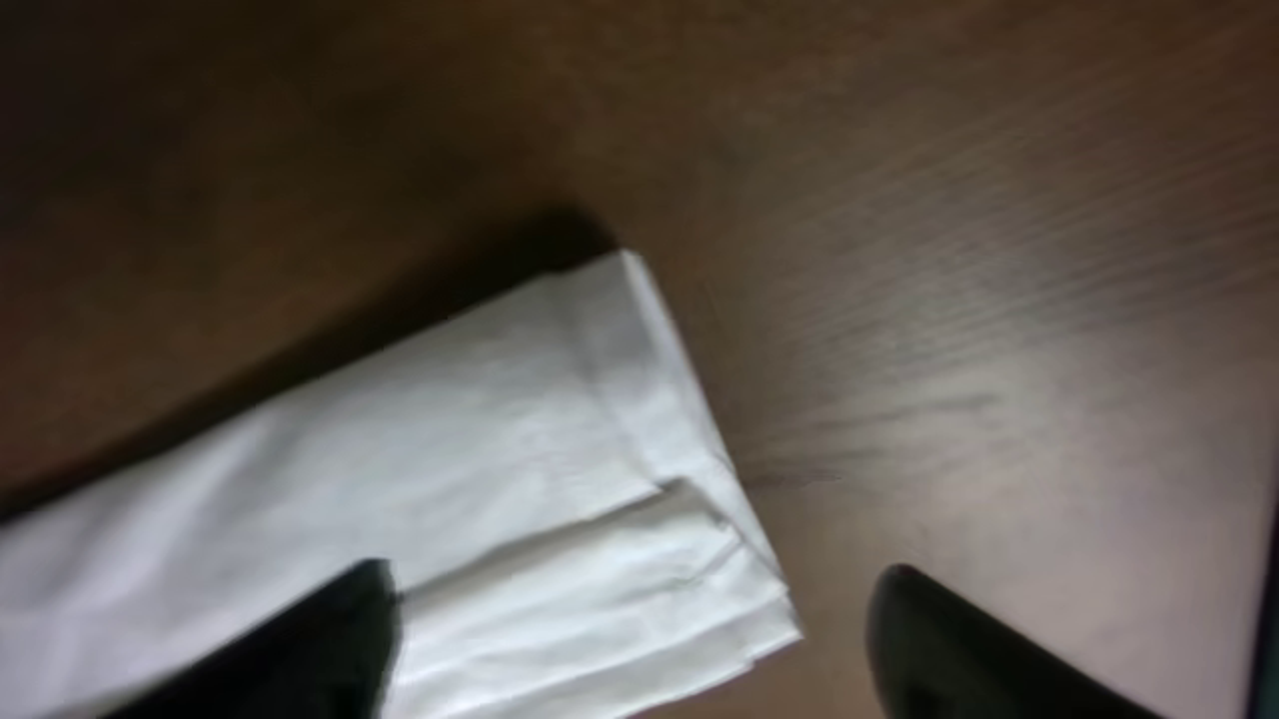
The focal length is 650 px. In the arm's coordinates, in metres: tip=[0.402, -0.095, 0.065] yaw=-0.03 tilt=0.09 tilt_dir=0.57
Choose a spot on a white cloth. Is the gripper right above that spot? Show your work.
White cloth: pixel (500, 458)
Spot straight below the gripper: (613, 392)
Gap right in the picture ≈ -0.029 m
Gap up in the picture ≈ -0.018 m
Picture right, in the arm's axes = (cos(yaw), sin(yaw)) = (cos(-0.03), sin(-0.03)) = (1.000, -0.030)
Picture up, in the arm's axes = (-sin(yaw), cos(yaw)) = (0.030, 1.000)
Move = gap right × picture right + gap up × picture up = -0.029 × (1.000, -0.030) + (-0.018) × (0.030, 1.000) = (-0.030, -0.017) m
New position = tip + move = (0.402, -0.095) + (-0.030, -0.017) = (0.372, -0.112) m
Distance to move = √((-0.030)² + (-0.017)²) = 0.034 m
Lined up (within 0.02 m)? 0.034 ≥ 0.02, so no
